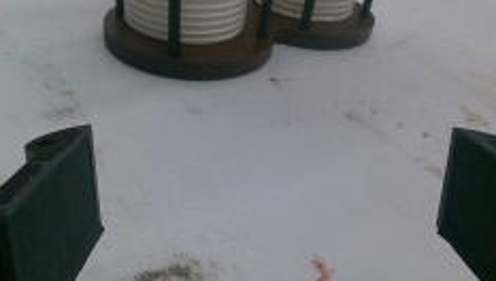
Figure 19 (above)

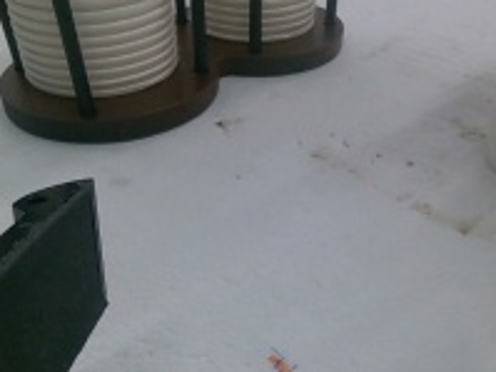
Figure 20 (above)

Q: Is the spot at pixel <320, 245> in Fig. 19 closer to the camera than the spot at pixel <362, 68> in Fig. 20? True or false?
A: true
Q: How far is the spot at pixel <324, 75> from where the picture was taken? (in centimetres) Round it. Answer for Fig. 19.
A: 29 centimeters
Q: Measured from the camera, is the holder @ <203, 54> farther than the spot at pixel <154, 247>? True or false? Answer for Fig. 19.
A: true
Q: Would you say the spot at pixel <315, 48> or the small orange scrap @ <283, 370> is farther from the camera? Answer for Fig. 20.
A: the spot at pixel <315, 48>
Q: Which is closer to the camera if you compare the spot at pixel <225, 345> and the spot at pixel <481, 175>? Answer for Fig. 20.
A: the spot at pixel <225, 345>
